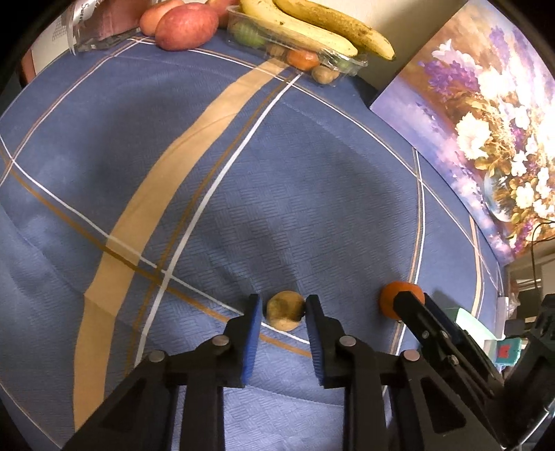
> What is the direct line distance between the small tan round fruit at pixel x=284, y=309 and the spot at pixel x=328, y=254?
0.056 metres.
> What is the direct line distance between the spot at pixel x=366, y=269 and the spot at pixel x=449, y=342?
0.090 metres.
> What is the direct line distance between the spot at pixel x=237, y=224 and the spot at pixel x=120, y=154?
0.103 metres.
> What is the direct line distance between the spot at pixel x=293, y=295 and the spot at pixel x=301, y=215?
0.058 metres.
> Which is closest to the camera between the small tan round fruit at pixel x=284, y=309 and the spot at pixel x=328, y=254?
The small tan round fruit at pixel x=284, y=309.
